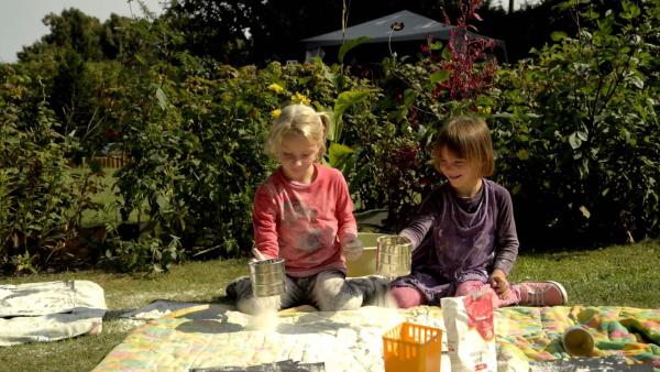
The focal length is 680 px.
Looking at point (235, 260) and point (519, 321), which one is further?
point (235, 260)

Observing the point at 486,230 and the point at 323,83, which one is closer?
the point at 486,230

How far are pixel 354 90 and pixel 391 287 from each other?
1781mm

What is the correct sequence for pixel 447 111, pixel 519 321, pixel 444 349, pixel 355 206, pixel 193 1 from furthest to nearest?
pixel 193 1
pixel 355 206
pixel 447 111
pixel 519 321
pixel 444 349

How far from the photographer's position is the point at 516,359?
213 centimetres

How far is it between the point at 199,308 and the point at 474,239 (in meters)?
1.27

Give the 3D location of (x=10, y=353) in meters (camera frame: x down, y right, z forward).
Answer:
(0.67, -1.29, 2.72)

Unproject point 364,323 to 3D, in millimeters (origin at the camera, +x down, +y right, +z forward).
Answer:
(545, 138, 2689)

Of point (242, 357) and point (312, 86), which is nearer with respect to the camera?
point (242, 357)

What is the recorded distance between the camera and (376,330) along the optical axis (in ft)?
8.38

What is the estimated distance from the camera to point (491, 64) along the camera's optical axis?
4.38m

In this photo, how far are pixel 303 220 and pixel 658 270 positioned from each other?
215 cm

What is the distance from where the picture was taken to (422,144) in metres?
4.39

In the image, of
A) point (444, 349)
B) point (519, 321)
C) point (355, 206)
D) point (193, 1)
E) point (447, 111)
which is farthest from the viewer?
point (193, 1)

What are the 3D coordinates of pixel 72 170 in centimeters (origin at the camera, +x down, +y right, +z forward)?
(-10, -167, 436)

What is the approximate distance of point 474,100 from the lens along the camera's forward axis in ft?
13.9

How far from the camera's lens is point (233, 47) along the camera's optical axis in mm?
21812

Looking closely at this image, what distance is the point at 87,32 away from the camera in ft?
94.8

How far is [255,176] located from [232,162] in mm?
203

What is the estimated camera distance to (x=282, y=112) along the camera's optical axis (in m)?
2.98

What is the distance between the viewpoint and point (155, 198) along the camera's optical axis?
4203mm

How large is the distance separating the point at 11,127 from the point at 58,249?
0.82 metres

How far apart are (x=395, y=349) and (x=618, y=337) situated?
1005 mm
